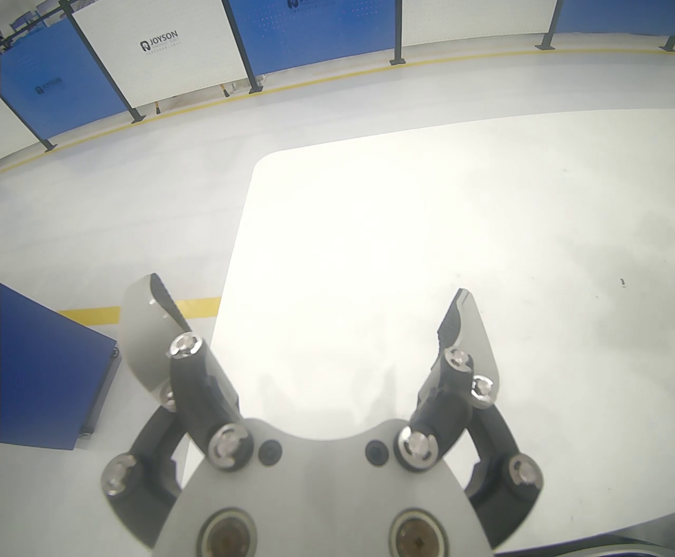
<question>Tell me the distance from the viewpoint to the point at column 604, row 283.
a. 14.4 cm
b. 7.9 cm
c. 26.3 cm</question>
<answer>c</answer>
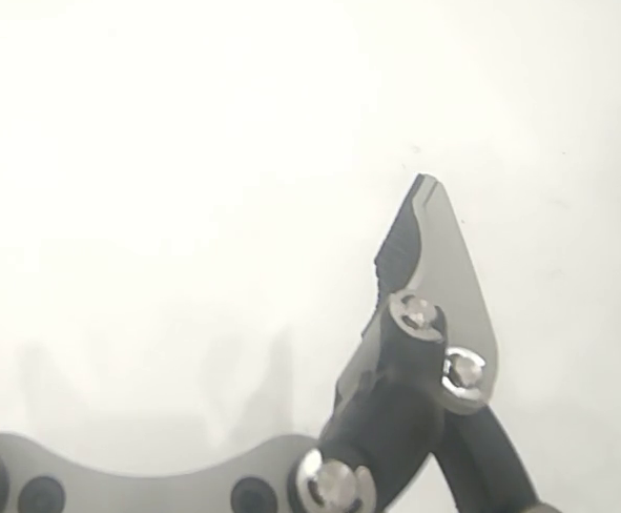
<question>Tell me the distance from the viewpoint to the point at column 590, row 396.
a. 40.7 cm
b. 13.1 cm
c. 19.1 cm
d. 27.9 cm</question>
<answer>d</answer>
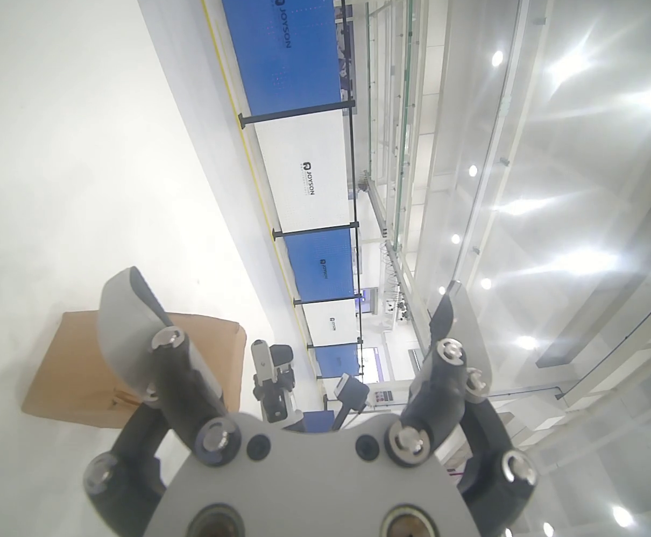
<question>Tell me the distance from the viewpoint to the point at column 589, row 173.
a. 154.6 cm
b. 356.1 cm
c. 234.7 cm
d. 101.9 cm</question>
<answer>b</answer>
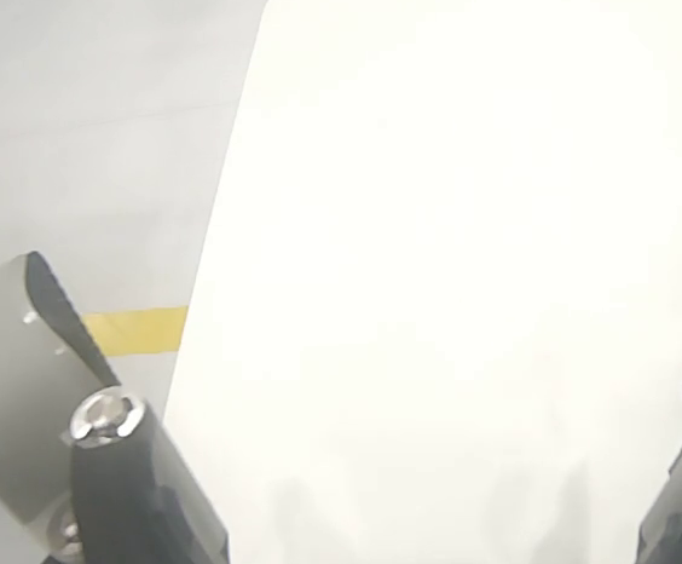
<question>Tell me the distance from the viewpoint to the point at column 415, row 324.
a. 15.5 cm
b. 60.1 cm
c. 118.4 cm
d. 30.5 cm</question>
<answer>d</answer>
